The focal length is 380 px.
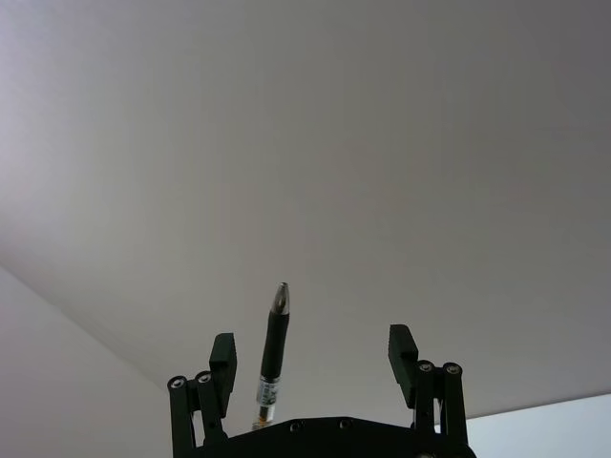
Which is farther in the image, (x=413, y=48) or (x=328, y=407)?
(x=328, y=407)

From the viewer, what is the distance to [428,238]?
29.9 centimetres

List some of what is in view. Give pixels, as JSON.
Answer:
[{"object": "pen", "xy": [272, 353]}]

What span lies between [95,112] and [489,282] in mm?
391

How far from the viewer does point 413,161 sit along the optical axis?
0.871 ft

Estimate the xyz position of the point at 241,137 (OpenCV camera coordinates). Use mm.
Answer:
(-52, -76, 312)

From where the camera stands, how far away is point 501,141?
235 mm

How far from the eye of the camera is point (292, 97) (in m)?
0.272

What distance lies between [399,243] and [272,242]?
0.126 metres

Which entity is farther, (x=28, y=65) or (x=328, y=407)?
(x=328, y=407)

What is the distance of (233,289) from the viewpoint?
0.454 meters

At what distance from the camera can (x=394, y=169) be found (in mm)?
275

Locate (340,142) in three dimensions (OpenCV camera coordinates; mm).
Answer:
(27, -64, 279)

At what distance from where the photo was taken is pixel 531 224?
0.850 ft

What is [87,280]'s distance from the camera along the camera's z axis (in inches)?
24.54

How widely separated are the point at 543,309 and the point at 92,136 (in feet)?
1.482

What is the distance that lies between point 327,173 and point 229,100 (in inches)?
3.78

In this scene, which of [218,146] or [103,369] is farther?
[103,369]
